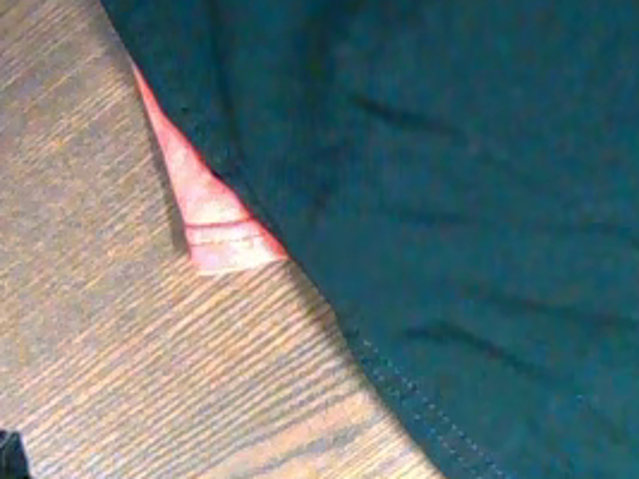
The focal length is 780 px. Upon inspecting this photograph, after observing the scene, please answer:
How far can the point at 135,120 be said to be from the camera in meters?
0.255

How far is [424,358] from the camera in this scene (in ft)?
0.821

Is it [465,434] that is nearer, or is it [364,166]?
[364,166]

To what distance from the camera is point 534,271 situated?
24.1cm

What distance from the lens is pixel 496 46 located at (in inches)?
8.78

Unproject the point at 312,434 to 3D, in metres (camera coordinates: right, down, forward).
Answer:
(-0.002, 0.067, 0.272)

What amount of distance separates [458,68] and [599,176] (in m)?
0.055

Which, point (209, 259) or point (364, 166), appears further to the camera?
point (209, 259)

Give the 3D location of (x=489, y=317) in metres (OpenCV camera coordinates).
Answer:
(0.055, 0.025, 0.246)

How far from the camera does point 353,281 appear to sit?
244 mm

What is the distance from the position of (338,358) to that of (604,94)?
122mm

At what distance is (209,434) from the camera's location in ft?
0.897

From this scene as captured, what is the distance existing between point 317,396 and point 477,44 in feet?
0.423

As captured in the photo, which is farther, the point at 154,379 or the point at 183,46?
the point at 154,379

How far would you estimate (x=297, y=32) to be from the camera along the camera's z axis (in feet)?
0.744

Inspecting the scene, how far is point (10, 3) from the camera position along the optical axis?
250 mm

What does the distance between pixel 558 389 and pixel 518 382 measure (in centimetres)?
1.4

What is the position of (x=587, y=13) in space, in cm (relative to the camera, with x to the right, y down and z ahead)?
(7.9, -6.7, 21.9)

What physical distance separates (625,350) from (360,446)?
96mm

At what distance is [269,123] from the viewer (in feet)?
0.767

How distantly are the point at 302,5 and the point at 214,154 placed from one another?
5.2 centimetres
